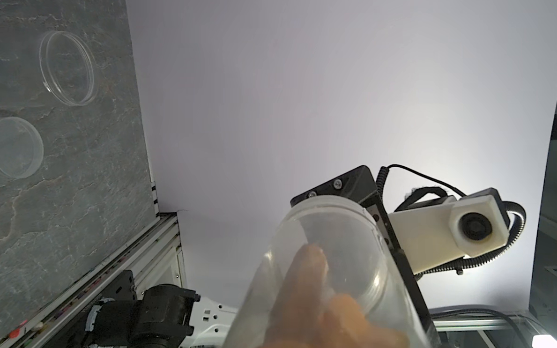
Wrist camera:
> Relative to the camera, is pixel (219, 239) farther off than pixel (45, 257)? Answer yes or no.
Yes.
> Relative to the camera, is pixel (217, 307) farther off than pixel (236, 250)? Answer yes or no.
No.
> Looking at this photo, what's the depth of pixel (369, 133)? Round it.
~0.71 m.
